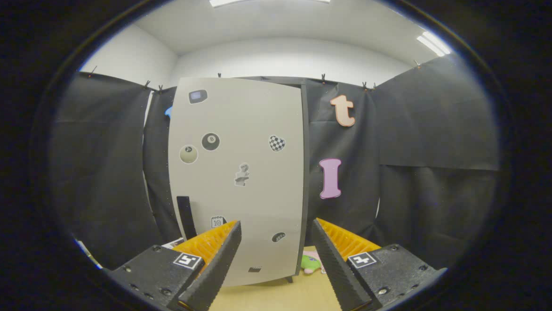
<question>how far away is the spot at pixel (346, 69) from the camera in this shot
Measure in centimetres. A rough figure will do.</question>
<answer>I'd estimate 106 centimetres.</answer>
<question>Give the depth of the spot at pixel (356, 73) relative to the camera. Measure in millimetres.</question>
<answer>Estimated at 1057 millimetres.</answer>
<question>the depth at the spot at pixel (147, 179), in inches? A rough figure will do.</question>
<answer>It's 33 inches away.</answer>
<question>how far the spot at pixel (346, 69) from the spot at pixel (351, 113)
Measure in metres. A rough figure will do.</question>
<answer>Roughly 0.57 metres in a straight line.</answer>
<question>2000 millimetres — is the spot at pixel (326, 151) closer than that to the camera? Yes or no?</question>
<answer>Yes</answer>
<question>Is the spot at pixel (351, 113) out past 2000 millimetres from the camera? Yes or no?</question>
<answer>No</answer>
